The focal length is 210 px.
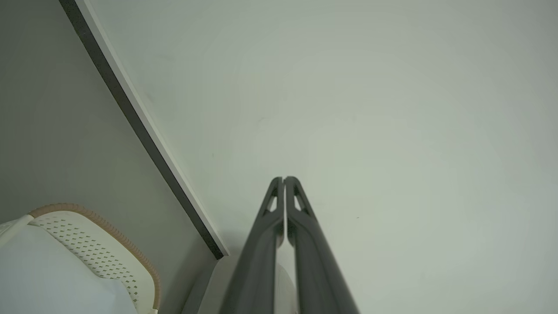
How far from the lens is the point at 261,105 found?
556mm

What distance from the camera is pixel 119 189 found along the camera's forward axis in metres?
0.542

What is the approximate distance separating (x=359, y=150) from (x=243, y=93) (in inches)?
13.84

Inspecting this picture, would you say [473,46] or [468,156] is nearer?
[473,46]

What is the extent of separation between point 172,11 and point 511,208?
1.106m

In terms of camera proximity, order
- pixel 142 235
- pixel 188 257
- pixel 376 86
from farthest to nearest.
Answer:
pixel 188 257
pixel 142 235
pixel 376 86

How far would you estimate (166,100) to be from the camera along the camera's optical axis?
0.571 meters

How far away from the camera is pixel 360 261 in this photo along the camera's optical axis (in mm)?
844

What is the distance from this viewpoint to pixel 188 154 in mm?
654

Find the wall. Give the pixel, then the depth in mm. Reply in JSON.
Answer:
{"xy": [392, 108], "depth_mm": 531}

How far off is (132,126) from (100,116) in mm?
92

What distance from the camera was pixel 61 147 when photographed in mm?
427

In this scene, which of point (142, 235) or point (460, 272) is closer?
point (142, 235)

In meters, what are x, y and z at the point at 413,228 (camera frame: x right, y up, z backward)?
(0.468, -0.218, -0.729)

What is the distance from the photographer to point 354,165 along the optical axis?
0.625 m

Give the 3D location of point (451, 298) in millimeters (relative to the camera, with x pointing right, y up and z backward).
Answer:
(780, -596, -915)

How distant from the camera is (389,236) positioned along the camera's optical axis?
75.9 centimetres

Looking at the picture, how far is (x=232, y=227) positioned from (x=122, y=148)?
446 mm
